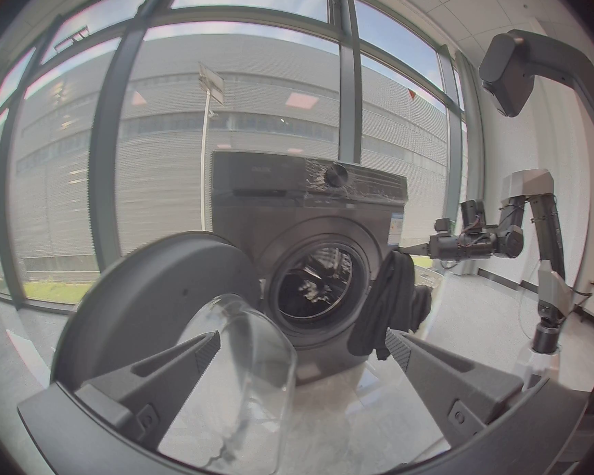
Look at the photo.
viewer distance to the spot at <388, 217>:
52 centimeters
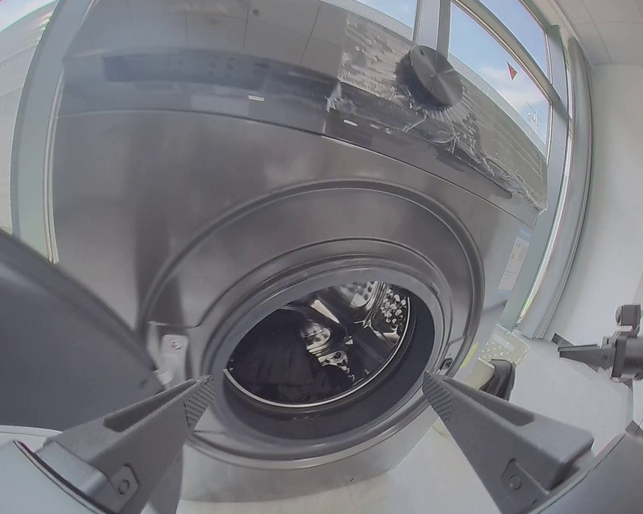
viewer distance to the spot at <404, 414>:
34 centimeters
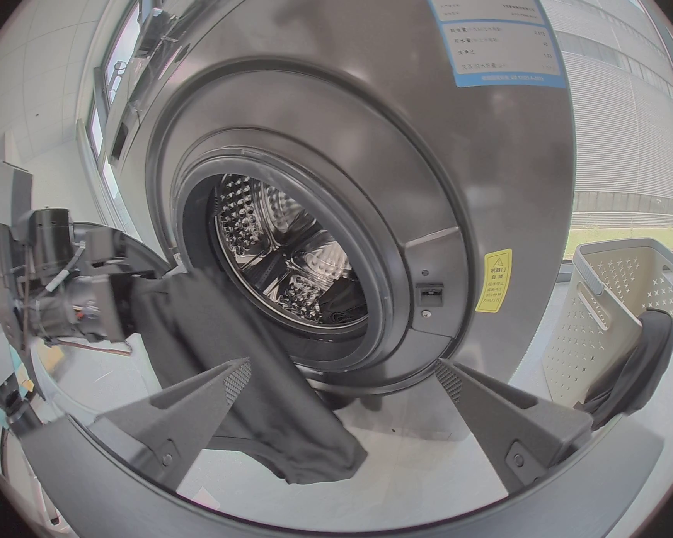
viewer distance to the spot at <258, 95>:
11 centimeters
